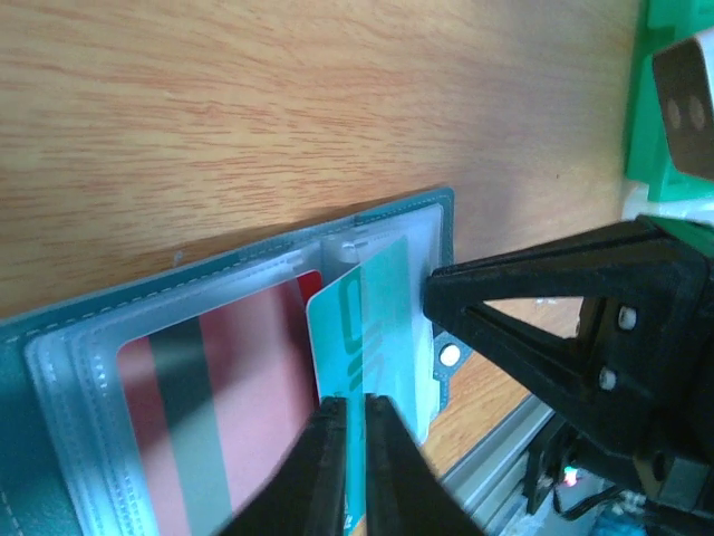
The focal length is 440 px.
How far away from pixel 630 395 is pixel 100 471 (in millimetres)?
139

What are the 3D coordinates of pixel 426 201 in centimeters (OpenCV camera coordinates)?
(2.7, -2.4, 16.3)

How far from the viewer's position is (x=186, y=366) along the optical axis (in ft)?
0.322

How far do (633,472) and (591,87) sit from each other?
0.986ft

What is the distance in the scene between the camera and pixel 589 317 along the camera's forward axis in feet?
0.517

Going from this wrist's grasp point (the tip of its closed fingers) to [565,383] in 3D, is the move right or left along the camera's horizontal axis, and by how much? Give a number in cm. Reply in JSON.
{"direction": "right", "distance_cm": 6.9}

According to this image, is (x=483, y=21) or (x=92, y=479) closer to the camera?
(x=92, y=479)

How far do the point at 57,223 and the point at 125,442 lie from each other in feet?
0.153

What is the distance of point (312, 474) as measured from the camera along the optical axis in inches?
2.57

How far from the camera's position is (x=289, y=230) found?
0.120 metres

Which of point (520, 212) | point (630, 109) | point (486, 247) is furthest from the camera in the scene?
point (630, 109)

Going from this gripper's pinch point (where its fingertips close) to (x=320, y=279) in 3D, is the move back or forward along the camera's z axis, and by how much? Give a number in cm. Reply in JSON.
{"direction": "forward", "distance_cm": 2.8}

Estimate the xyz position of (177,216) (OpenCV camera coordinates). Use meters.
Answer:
(-0.039, -0.011, 0.096)

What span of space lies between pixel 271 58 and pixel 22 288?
0.072m

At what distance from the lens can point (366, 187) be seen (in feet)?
0.458

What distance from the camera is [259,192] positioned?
0.362ft

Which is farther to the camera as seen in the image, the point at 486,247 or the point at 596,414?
the point at 486,247

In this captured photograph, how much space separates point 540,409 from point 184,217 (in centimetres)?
33.4

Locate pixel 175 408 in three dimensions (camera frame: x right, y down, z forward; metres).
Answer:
(-0.040, 0.032, 0.098)

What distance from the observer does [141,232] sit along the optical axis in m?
0.091

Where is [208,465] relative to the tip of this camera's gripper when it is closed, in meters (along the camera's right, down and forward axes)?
(-0.037, 0.016, 0.012)

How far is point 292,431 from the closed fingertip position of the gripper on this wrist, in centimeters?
3.9

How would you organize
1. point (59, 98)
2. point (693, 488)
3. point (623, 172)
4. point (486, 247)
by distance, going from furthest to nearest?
point (623, 172), point (486, 247), point (693, 488), point (59, 98)

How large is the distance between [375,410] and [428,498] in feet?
0.094

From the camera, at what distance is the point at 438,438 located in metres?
0.220

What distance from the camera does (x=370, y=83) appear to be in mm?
131

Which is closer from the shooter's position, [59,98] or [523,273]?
[59,98]
